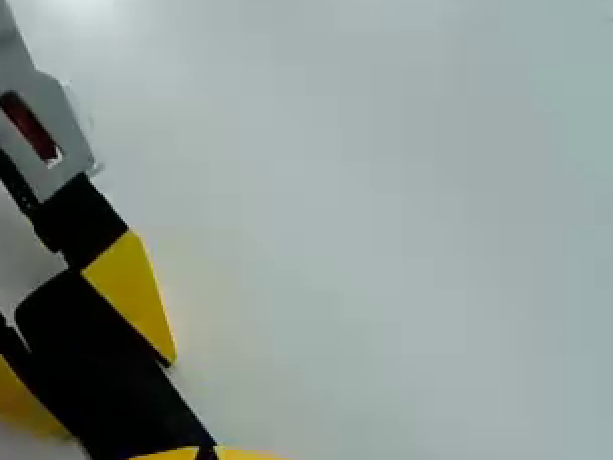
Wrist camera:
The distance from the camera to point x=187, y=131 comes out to 18.9 cm.
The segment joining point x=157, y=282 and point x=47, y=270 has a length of 5.1 cm.
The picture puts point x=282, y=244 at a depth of 16.5 cm.
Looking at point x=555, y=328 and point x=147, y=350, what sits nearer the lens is point x=147, y=350.
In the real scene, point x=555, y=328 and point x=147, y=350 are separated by 16.3 cm, point to point.
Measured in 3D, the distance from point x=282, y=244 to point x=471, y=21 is 21.6 cm.
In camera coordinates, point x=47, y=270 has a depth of 15.2 cm.
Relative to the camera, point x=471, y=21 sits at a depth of 25.3 cm.
